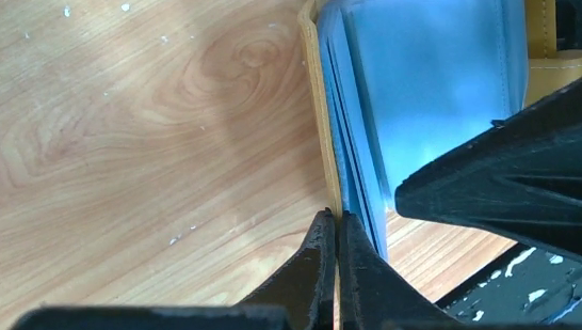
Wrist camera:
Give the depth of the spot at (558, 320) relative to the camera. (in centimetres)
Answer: 28.3 cm
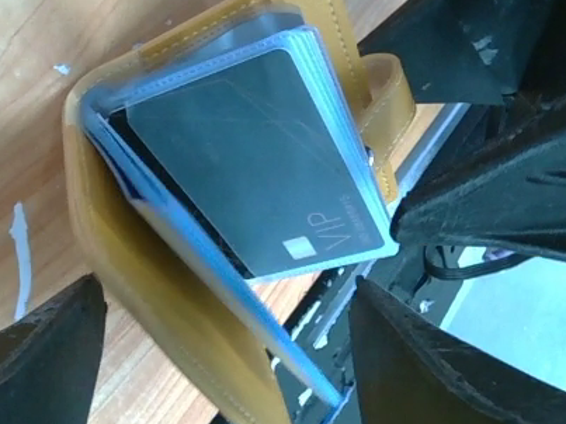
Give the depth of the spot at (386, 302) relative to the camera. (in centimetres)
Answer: 12.5 cm
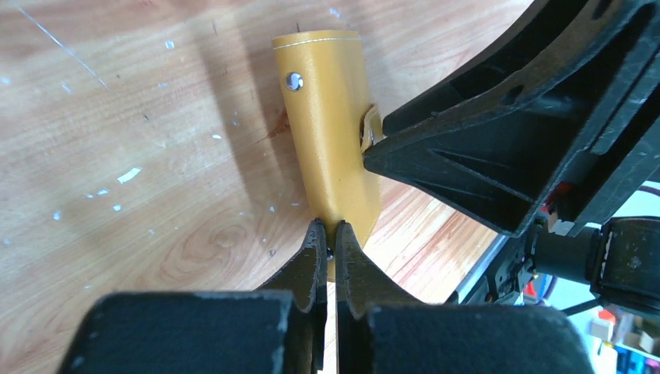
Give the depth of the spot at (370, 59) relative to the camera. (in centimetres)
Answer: 20.6 cm
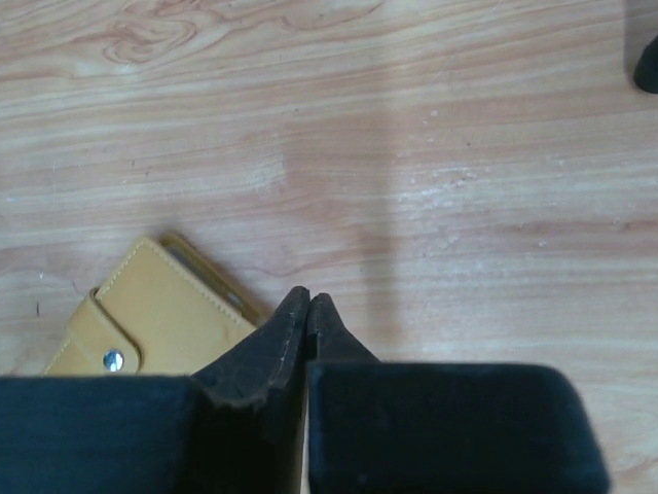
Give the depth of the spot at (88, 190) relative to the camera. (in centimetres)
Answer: 21.1 cm
